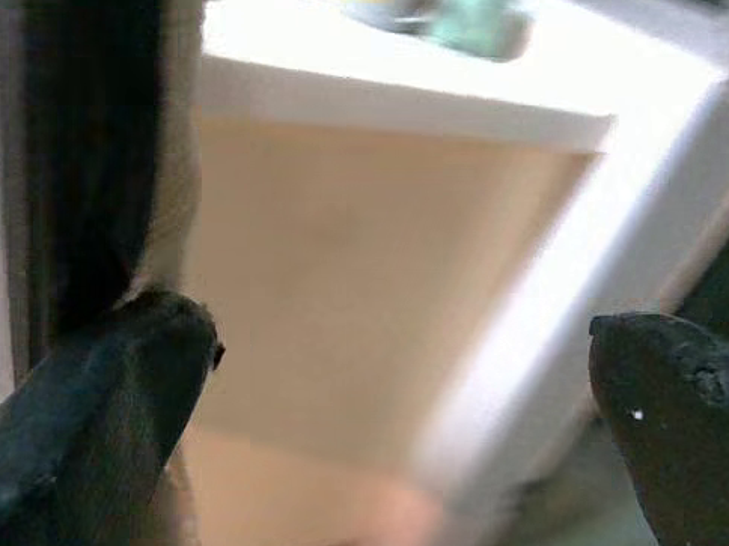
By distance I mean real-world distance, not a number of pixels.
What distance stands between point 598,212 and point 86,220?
564 millimetres

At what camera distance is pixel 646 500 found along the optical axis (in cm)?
8.9

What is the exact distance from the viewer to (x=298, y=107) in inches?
15.13

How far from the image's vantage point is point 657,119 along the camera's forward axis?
53.1cm

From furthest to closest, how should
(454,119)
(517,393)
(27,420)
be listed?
1. (517,393)
2. (454,119)
3. (27,420)

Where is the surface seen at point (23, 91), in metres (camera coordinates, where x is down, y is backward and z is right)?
(-0.020, -0.067, -0.038)

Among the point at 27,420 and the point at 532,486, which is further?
the point at 532,486

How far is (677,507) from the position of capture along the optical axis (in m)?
0.082

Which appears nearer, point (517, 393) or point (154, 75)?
point (154, 75)

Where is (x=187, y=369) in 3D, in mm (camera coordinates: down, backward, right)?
(14, -90, -26)

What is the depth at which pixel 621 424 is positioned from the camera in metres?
0.095

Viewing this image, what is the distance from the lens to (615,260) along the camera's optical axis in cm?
58.7

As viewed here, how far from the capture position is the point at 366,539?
947 millimetres

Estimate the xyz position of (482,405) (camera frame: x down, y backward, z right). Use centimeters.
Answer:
(15.9, -74.0, 14.2)

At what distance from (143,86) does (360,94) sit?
343 millimetres

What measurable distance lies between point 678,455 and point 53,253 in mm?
85

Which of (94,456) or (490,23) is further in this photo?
(490,23)

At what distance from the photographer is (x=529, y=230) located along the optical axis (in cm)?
59.7

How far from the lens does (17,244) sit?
80 millimetres

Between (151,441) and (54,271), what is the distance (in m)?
0.026

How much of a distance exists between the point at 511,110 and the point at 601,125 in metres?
0.110

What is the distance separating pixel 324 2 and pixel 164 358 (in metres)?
0.519

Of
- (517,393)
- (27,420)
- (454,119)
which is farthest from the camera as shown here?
(517,393)
